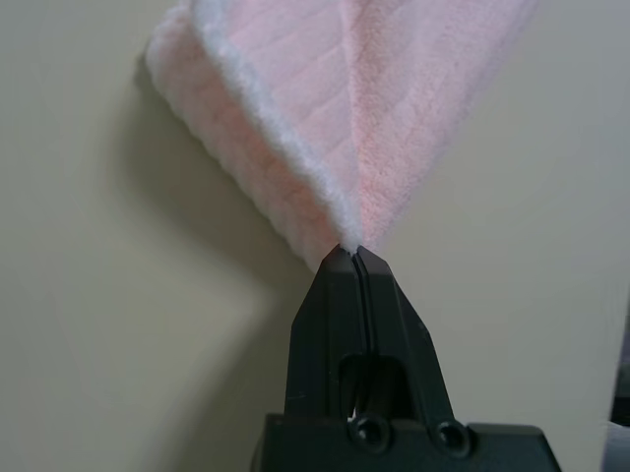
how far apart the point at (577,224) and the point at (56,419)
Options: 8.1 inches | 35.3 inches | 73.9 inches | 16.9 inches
8.1 inches
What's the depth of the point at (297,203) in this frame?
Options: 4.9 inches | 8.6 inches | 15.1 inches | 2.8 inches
4.9 inches
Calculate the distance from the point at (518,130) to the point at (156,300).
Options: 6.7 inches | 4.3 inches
6.7 inches
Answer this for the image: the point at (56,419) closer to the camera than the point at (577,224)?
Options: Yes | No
Yes
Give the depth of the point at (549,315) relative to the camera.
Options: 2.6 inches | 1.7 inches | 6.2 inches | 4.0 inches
6.2 inches
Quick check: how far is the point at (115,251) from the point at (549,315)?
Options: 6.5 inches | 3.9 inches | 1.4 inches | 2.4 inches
6.5 inches
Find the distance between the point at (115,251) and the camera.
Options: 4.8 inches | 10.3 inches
4.8 inches
